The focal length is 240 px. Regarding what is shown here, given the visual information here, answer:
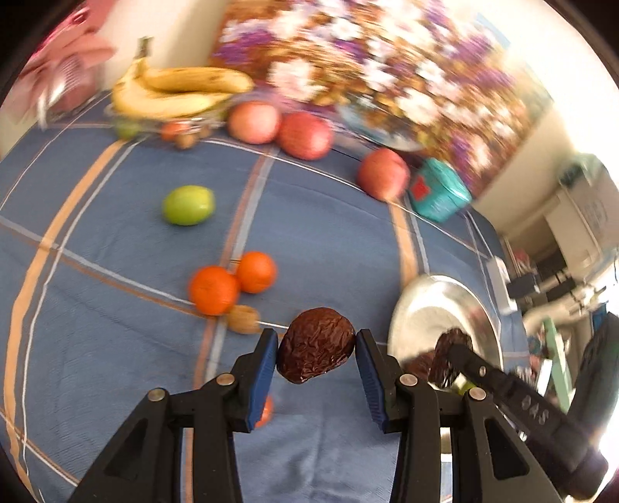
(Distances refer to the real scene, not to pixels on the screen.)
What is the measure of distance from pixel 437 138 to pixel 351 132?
15.7 centimetres

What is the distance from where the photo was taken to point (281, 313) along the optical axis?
21.2cm

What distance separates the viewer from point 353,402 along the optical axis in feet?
0.64

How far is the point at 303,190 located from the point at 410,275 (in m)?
0.17

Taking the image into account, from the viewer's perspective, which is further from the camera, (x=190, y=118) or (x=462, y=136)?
(x=462, y=136)

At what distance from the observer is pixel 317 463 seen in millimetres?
157

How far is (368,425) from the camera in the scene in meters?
0.19

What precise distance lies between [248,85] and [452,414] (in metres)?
0.36

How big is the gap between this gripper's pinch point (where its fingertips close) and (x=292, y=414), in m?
0.10

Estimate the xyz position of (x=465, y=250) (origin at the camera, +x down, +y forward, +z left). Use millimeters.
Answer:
(-41, 392, -294)

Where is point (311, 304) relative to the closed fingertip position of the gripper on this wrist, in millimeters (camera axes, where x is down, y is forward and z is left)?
(-3, 95, 2)

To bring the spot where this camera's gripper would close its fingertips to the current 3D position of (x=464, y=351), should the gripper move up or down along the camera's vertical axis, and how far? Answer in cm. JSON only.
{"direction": "down", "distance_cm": 2.9}

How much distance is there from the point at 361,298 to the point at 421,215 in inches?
8.96

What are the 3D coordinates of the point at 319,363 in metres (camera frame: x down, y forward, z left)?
(0.046, 0.112, -0.003)

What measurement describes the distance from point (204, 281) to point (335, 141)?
1.062 ft

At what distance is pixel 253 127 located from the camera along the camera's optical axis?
0.905 ft

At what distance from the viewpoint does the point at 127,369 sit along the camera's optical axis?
0.447 ft

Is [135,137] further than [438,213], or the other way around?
[438,213]

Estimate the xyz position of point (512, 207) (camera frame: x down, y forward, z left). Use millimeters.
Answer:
(-183, 480, -566)

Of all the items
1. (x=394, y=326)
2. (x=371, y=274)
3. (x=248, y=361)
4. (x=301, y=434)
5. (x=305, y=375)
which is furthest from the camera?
(x=371, y=274)

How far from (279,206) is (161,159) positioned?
17.3 centimetres

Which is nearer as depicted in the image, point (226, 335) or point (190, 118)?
point (226, 335)

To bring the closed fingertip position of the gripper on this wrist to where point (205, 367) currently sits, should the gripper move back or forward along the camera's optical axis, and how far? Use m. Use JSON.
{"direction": "forward", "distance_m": 0.035}

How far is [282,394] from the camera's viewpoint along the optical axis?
179mm

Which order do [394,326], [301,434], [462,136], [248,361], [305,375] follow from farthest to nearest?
[462,136] > [394,326] > [301,434] > [305,375] > [248,361]

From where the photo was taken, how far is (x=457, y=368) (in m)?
0.15

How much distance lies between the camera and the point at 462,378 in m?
0.26
